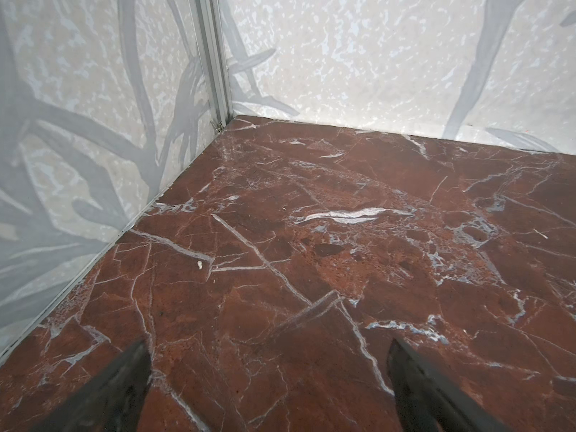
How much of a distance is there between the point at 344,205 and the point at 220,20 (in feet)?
1.13

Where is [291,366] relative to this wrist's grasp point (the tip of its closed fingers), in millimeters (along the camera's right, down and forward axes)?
(10, 46, 74)

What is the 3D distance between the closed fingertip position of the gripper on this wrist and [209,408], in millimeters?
94

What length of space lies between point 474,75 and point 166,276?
1.474ft

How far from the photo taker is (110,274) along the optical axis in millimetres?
212

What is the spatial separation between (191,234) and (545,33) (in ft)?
1.51

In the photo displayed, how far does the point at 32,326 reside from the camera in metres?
0.18

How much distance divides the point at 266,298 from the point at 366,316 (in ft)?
0.26

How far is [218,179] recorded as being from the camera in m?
0.31

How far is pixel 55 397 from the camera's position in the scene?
0.15 m

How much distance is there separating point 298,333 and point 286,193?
0.15 metres

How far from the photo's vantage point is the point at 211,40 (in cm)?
38.3

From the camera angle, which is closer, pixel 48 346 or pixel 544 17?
pixel 48 346

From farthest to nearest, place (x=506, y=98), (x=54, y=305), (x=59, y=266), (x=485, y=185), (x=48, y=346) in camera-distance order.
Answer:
(x=506, y=98) > (x=485, y=185) > (x=59, y=266) > (x=54, y=305) > (x=48, y=346)

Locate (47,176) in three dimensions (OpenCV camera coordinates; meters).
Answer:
(-0.237, -0.037, 0.220)

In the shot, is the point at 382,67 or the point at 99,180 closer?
the point at 99,180

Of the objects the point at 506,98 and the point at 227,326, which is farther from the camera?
the point at 506,98

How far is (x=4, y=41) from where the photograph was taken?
17.6cm

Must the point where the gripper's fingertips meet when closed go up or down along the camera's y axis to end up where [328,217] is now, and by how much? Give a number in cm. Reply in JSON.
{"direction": "up", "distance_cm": 4.9}

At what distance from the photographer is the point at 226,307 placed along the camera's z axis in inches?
7.66

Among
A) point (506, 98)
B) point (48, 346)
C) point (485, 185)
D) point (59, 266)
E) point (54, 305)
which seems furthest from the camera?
point (506, 98)

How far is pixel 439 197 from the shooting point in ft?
0.94

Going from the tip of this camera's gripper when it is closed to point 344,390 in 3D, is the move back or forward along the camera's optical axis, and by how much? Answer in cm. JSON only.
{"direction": "forward", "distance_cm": 6.6}

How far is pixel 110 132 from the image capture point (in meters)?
0.27

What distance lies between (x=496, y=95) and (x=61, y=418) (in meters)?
0.50

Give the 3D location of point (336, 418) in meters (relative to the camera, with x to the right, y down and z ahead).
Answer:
(0.029, 0.114, 0.150)

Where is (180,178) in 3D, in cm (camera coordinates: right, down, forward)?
(-14.3, -4.7, 31.0)
